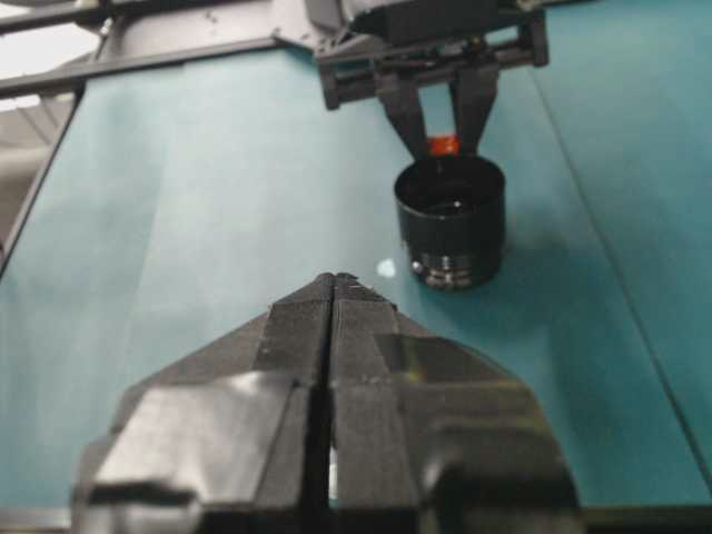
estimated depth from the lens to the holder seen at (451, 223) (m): 0.42
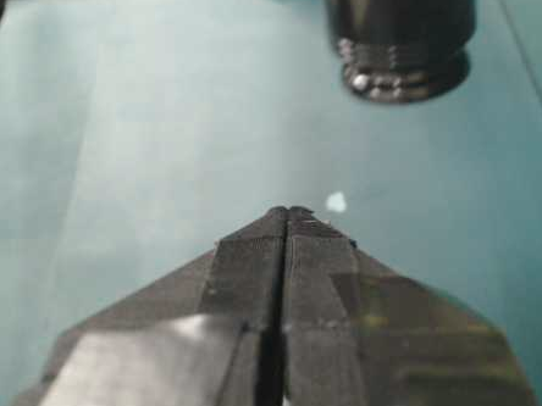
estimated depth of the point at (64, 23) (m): 0.75
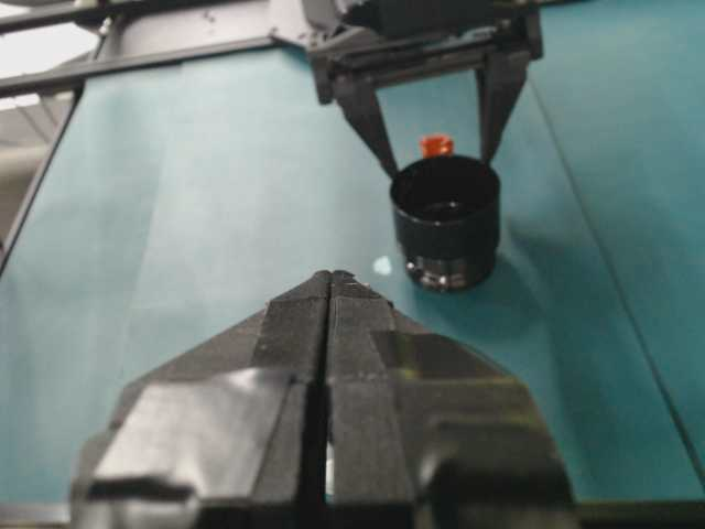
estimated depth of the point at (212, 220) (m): 0.57
